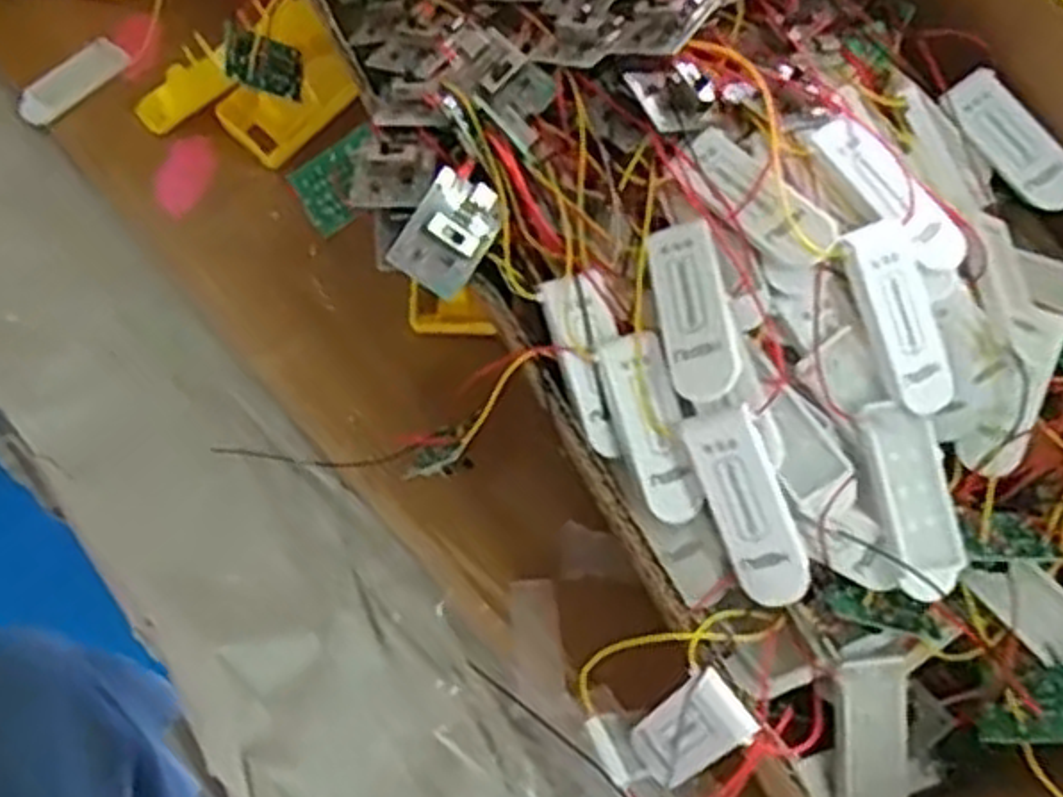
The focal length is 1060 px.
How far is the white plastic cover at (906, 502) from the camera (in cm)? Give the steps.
Endpoints: (887, 402), (939, 601)
Real size ≈ 6.0 cm
Size in pixels = sqrt((939 - 887)^2 + (601 - 402)^2) = 206 px
Distance from the camera = focal length * real size / size in pixels = 1060 * 6.0 / 206 = 30.9 cm
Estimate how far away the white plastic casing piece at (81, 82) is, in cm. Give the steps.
Endpoints: (22, 118), (120, 46)
Real size ≈ 5.9 cm
Size in pixels = sqrt((120 - 22)^2 + (118 - 46)^2) = 122 px
Distance from the camera = focal length * real size / size in pixels = 1060 * 5.9 / 122 = 51.3 cm
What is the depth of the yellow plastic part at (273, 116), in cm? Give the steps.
Endpoints: (239, 145), (342, 54)
Real size ≈ 6.7 cm
Size in pixels = sqrt((342 - 239)^2 + (145 - 54)^2) = 137 px
Distance from the camera = focal length * real size / size in pixels = 1060 * 6.7 / 137 = 51.8 cm
